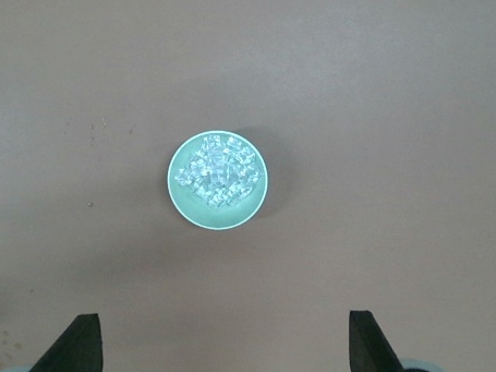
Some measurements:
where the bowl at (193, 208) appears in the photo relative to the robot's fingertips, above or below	above
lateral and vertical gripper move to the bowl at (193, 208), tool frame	left 6.8 centimetres, down 4.8 centimetres
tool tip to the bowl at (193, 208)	43.0 centimetres
